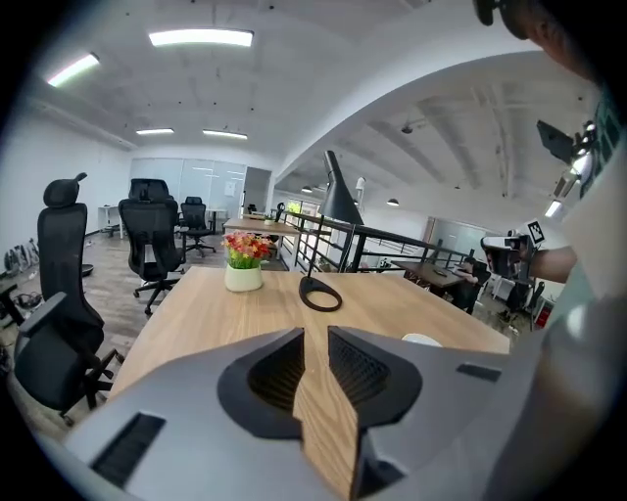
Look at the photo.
Tell me how far into the scene the point at (381, 380) sits, measured from the camera.
Options: 0.09 m | 0.03 m | 0.06 m | 0.04 m
-> 0.06 m
How much more remote from the camera is the point at (202, 160) than the point at (293, 307)?
Options: 1.52 m | 0.73 m | 6.62 m | 3.18 m
-> 3.18 m
At what distance from the camera does the point at (207, 239) appear?
Options: 3.45 m | 1.65 m
-> 3.45 m
Please tell me the depth of the point at (308, 150) as seen from the camera.
Options: 2.28 m | 4.43 m
-> 2.28 m
Which of the two, the point at (419, 243) or the point at (410, 160), is further from the camera?
Options: the point at (419, 243) | the point at (410, 160)
-> the point at (410, 160)
What's the 3D distance the point at (293, 307) to the point at (381, 380)?
Options: 2.08 m | 0.69 m | 0.40 m | 1.20 m
-> 0.40 m
